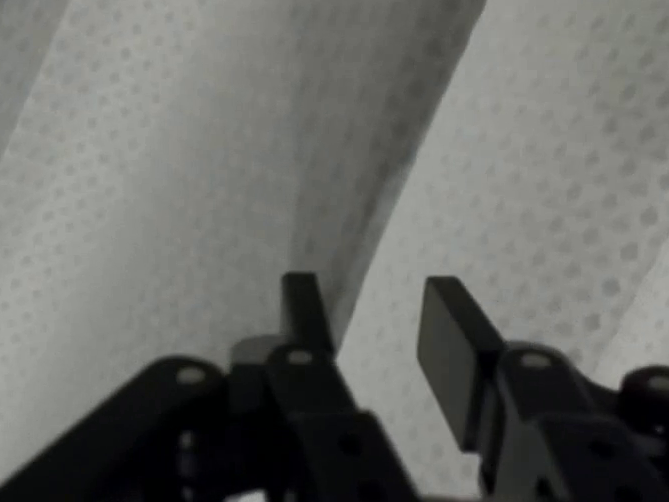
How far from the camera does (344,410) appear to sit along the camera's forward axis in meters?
0.110

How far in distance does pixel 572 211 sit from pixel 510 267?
0.066ft

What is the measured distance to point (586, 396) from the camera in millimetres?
125

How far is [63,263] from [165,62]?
0.060m

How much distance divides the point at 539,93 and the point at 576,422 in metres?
0.112

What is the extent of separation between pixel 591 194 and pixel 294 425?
118mm

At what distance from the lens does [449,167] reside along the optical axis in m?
0.204

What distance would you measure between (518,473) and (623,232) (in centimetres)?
9.1

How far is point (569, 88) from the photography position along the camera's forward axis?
0.195m

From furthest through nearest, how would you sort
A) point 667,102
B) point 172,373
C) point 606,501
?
point 667,102, point 172,373, point 606,501

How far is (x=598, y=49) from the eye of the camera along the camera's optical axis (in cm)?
19.4

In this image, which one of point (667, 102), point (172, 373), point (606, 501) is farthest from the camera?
point (667, 102)

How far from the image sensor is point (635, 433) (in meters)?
0.123

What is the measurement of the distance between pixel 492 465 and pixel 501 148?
94mm

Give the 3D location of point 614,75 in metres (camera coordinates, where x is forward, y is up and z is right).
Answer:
(0.191, 0.044, 0.068)

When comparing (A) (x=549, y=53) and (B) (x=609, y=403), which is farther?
(A) (x=549, y=53)

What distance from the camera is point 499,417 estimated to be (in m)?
0.129

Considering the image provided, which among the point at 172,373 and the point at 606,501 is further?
the point at 172,373

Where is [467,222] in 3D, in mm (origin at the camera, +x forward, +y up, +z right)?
(199, 8, 34)

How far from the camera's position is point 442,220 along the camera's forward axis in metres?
0.202

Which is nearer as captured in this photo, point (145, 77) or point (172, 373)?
point (172, 373)

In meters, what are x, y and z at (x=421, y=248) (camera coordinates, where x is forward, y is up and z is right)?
(0.203, 0.001, 0.023)

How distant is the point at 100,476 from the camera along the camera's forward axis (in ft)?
0.299
